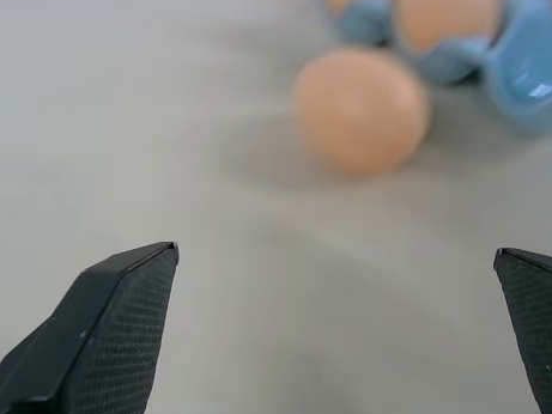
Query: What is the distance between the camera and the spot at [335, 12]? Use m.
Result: Looks like 0.203 m.
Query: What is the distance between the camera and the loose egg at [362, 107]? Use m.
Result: Looks like 0.145 m.
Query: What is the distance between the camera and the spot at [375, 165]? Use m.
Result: Looks like 0.152 m.
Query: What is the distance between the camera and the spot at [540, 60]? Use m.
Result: Looks like 0.177 m.
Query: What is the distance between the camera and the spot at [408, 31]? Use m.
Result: Looks like 0.176 m.
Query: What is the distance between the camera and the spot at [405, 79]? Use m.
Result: Looks like 0.149 m.
